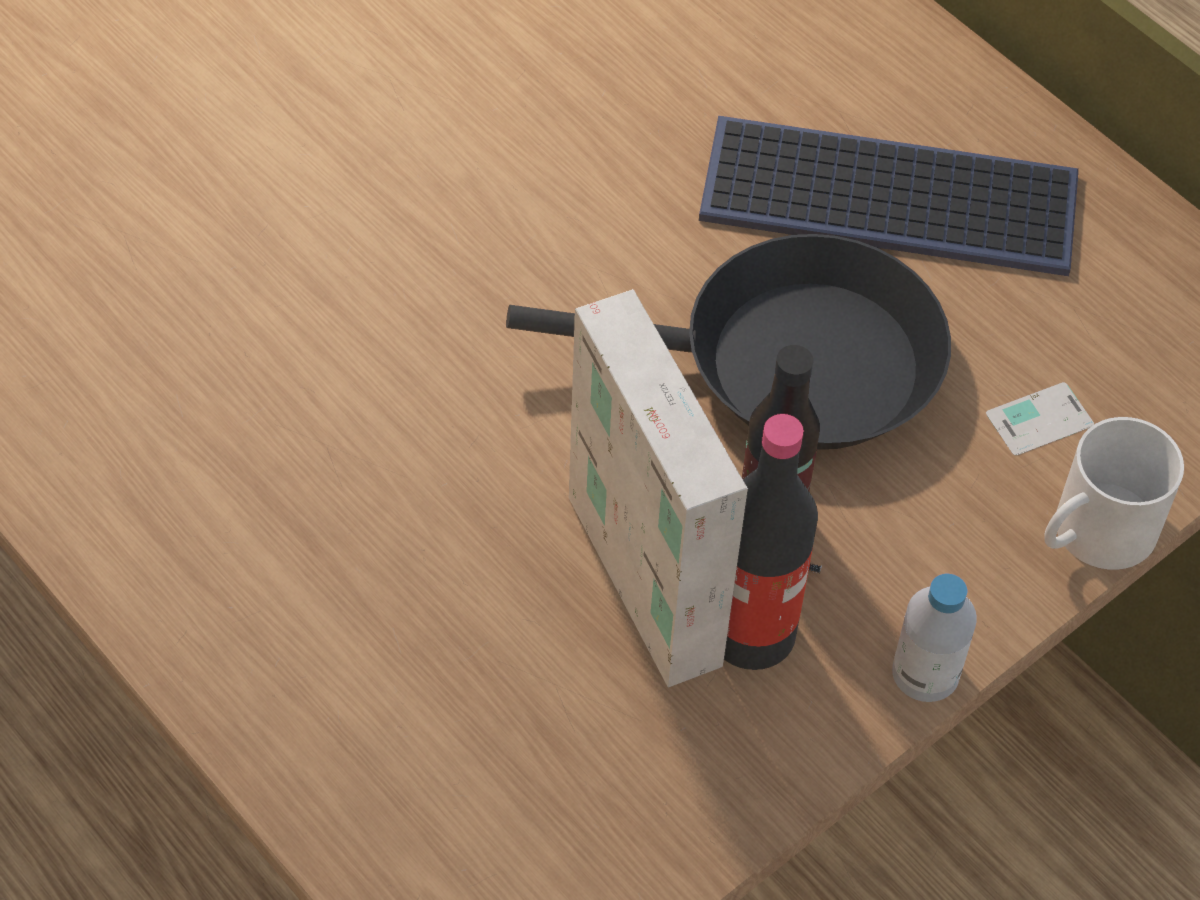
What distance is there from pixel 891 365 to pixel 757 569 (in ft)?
1.27

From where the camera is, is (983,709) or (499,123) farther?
(983,709)

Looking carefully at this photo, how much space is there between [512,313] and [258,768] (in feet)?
1.55

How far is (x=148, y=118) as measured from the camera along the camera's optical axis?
244.5cm

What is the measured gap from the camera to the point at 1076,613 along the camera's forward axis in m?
2.15

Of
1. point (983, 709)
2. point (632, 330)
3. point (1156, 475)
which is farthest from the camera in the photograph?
point (983, 709)

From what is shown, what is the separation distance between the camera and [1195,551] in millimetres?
2786

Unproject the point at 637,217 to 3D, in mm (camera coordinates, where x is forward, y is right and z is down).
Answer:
(2390, 36, -225)

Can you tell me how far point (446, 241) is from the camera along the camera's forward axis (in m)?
2.37

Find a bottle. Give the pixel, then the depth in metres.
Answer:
(772, 552), 1.955 metres

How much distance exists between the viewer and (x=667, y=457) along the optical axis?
1.90m

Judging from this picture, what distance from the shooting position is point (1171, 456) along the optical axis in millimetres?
2138

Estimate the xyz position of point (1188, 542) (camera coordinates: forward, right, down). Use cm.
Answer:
(278.7, 66.4, 10.4)

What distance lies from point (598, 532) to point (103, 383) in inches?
19.12

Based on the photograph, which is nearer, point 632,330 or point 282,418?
point 632,330

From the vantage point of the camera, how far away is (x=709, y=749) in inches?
81.22

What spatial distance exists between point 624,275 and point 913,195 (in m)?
0.29

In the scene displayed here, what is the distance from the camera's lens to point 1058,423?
226.4cm

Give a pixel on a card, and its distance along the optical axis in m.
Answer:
(1039, 418), 2.266 m
